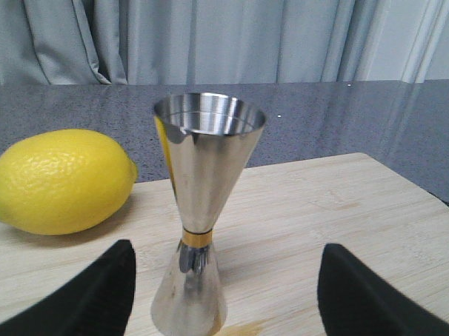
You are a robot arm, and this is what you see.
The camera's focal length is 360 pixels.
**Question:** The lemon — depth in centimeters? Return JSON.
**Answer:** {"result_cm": 21.0}

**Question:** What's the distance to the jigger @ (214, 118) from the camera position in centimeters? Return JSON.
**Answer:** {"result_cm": 16.2}

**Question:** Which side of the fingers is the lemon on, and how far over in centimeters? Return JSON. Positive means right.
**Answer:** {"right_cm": -9.5}

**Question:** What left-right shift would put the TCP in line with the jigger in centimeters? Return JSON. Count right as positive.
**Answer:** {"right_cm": -0.6}

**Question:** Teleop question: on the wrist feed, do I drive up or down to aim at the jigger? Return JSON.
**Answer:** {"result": "up"}

